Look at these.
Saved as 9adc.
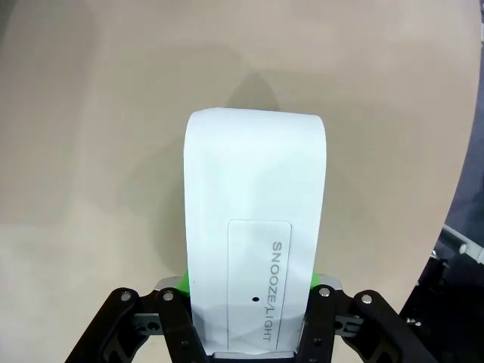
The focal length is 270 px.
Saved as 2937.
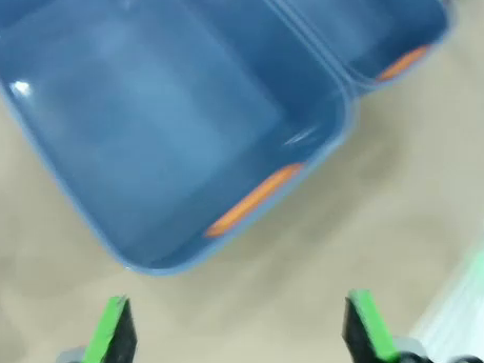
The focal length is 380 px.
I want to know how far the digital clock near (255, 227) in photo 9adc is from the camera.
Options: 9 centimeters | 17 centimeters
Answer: 9 centimeters
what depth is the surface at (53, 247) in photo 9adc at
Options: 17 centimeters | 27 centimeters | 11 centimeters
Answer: 17 centimeters
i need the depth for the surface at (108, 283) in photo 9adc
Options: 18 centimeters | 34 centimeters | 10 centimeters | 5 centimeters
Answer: 18 centimeters
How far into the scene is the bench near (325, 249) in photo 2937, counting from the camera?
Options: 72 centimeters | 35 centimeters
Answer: 35 centimeters
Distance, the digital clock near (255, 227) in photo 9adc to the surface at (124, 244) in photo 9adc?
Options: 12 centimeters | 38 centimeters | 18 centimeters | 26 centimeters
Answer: 12 centimeters
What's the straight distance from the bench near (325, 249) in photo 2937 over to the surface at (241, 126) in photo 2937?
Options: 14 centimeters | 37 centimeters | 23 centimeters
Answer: 14 centimeters
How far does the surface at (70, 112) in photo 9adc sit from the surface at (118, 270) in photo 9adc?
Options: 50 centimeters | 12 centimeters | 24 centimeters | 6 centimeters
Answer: 12 centimeters
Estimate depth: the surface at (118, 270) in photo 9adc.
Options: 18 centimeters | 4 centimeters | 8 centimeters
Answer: 18 centimeters
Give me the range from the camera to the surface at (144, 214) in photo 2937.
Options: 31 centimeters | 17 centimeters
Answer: 31 centimeters
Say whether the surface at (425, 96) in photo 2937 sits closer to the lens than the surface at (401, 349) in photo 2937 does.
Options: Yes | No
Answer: No
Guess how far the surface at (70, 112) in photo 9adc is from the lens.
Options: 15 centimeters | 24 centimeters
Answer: 15 centimeters
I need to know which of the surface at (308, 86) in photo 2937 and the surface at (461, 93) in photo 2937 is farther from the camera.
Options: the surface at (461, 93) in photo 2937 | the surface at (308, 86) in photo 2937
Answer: the surface at (461, 93) in photo 2937
